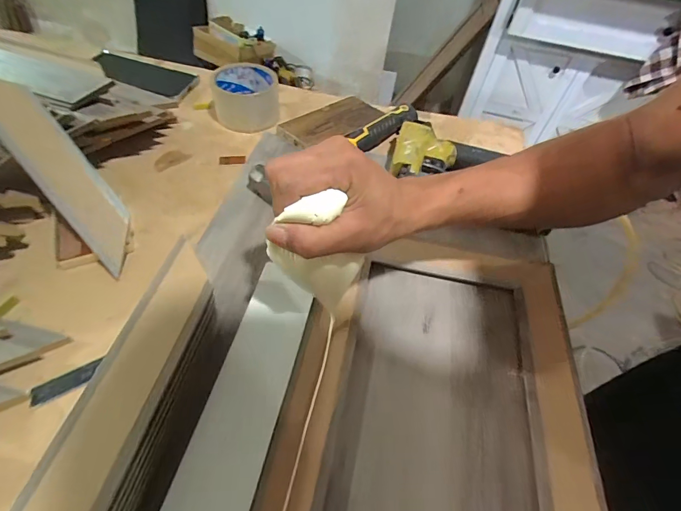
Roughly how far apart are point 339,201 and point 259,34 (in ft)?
5.828

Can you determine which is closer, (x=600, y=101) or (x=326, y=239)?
(x=326, y=239)

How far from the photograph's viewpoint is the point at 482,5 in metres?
1.525

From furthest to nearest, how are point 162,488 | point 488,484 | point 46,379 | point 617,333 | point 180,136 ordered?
point 617,333 > point 180,136 > point 46,379 > point 488,484 > point 162,488

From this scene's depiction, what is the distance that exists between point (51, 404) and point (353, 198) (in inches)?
10.83

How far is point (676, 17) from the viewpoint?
1.186 meters

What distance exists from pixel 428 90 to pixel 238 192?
1564 mm

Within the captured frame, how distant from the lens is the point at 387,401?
0.291m

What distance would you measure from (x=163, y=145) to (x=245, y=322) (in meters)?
0.302

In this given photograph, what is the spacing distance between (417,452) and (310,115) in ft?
1.435

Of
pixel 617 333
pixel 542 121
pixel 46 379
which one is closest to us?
pixel 46 379

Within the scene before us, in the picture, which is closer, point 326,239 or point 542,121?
point 326,239

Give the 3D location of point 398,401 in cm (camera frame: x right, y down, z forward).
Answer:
(4.6, 11.6, 29.1)

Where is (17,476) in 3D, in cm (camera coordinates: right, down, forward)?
(-21.9, 15.0, 24.8)

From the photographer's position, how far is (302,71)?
184.9cm

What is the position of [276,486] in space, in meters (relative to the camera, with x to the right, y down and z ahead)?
(-0.043, 0.155, 0.247)

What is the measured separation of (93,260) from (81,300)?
4.0 centimetres

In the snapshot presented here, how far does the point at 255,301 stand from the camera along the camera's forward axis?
325 millimetres

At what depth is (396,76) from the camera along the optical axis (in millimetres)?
2060

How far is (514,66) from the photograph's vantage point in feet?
4.858

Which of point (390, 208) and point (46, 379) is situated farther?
point (46, 379)

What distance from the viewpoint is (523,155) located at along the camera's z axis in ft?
1.053

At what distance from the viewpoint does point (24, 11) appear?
191.0 cm
